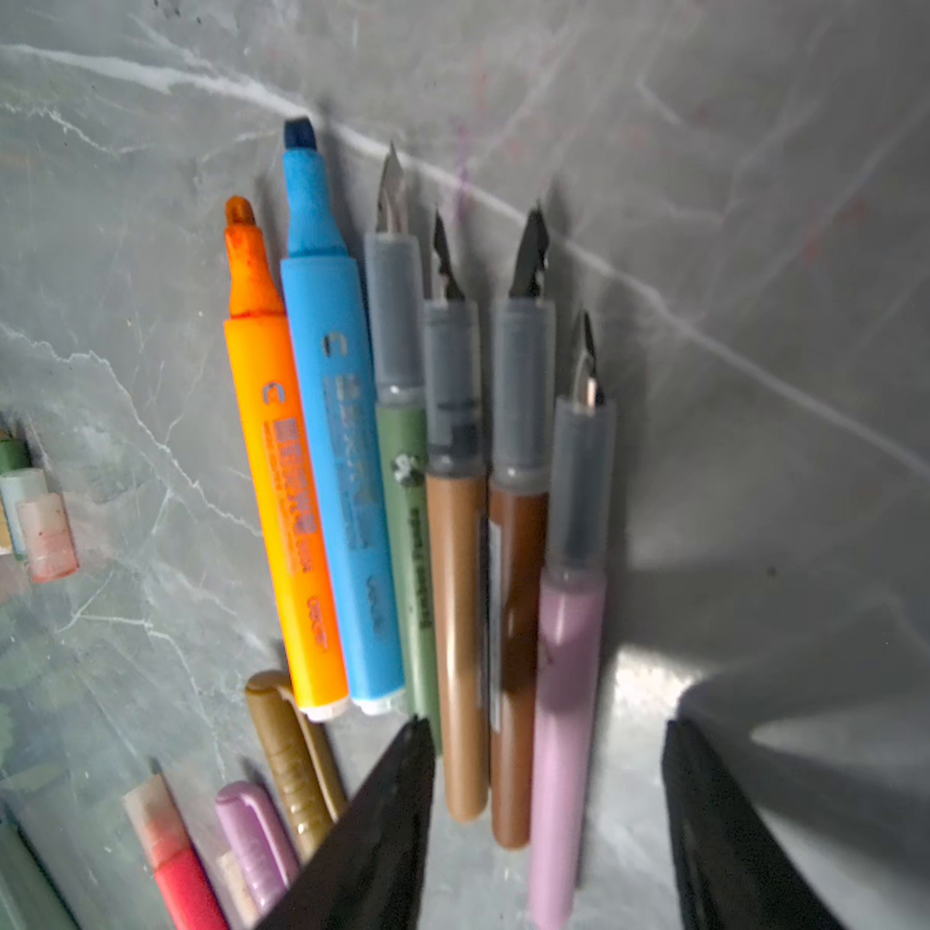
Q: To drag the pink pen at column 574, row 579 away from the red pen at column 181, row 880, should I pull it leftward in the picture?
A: no
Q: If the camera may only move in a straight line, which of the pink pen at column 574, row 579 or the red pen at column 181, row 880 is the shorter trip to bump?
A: the pink pen
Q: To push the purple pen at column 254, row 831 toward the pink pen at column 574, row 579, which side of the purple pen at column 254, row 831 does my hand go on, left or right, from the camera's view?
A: left
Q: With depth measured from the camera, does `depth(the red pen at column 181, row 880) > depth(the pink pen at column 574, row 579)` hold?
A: yes
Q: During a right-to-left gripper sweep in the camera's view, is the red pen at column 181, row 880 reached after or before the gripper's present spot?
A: after
